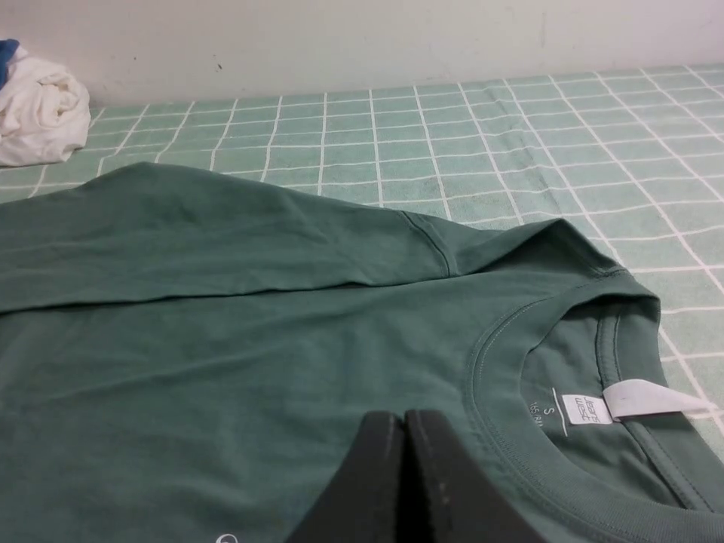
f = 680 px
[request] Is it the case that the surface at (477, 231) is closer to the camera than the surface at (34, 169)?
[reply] Yep
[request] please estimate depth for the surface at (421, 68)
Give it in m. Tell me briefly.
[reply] The distance from the camera to the surface at (421, 68) is 0.739m.
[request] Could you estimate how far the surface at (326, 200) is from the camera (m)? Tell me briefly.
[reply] In this image, the depth of the surface at (326, 200) is roughly 0.507m.
